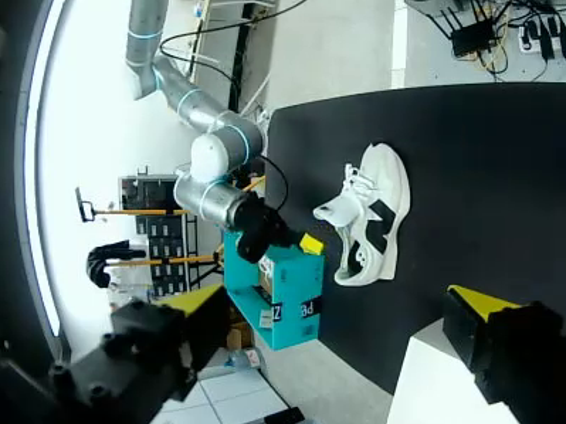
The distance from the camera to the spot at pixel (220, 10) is 312 cm.
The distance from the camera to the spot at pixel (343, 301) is 74 cm.
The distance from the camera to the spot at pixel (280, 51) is 257 cm.
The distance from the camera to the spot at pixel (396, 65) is 138 cm.
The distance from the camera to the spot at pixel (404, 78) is 132 cm.
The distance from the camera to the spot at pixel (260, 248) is 59 cm.
